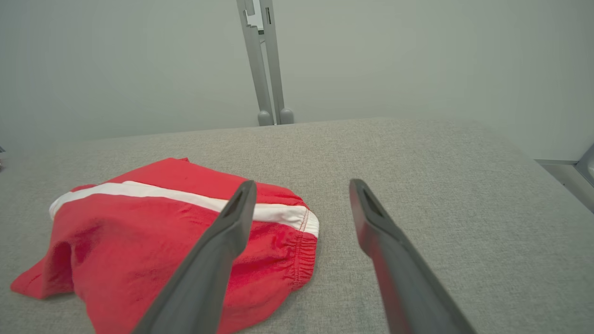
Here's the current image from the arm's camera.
Estimate the camera's range to the garment at column 171, row 235. Use millimetres. Answer in JSON.
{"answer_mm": 170}

Estimate the camera's range to the point at column 298, row 236. Use millimetres. Answer in JSON.
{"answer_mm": 202}

Estimate the camera's range to the point at column 494, row 120. Use millimetres. Answer in JSON.
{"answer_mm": 732}

